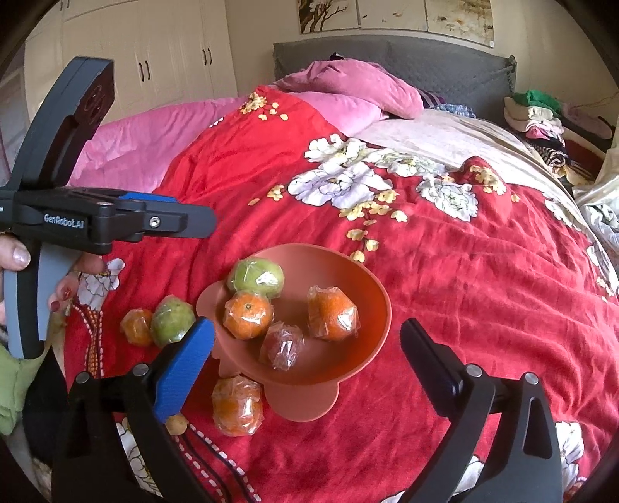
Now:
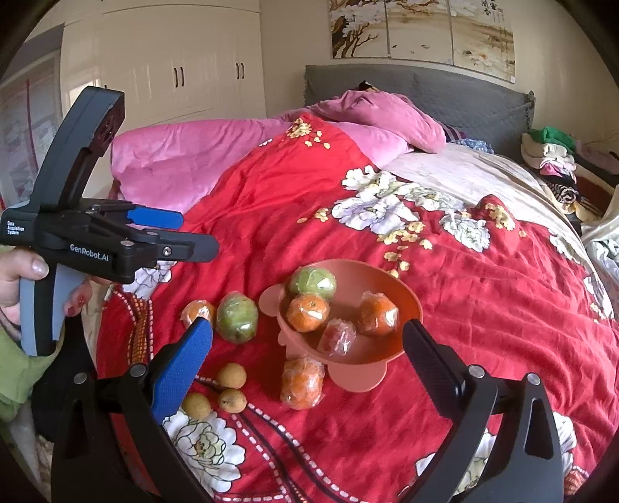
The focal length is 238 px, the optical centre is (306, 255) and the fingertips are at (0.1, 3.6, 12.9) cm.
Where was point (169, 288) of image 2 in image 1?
[116, 296]
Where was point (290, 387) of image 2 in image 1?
[218, 414]
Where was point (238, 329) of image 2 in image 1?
[170, 341]
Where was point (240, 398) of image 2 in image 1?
[176, 421]
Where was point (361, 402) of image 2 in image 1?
[312, 429]
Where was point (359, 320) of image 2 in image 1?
[308, 323]
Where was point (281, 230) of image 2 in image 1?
[229, 215]
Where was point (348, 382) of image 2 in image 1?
[288, 410]
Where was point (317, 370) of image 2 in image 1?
[249, 394]
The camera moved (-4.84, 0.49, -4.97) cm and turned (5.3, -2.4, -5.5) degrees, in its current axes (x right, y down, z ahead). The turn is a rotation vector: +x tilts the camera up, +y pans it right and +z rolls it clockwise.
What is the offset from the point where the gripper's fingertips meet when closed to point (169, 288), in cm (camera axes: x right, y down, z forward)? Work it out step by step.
Same point in image 1: (116, 296)
Lens distortion: too large to triangulate
Estimated depth ≈ 27.8 cm
Right of the camera ≈ -18.3 cm
Down from the camera ≈ 4.5 cm
Offset = (right, down, depth) - fingertips = (-18.3, 4.5, 27.8) - (0.1, 3.6, 12.9) = (-18.4, 0.9, 14.9) cm
Between the fingers? no
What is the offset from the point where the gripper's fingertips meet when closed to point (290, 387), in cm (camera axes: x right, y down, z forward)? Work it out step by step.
Same point in image 1: (218, 414)
Lens distortion: too large to triangulate
Estimated depth ≈ 16.0 cm
Right of the camera ≈ -1.2 cm
Down from the camera ≈ 10.0 cm
Offset = (right, down, depth) - fingertips = (-1.2, 10.0, 16.0) - (0.1, 3.6, 12.9) = (-1.3, 6.4, 3.1) cm
Between the fingers? no
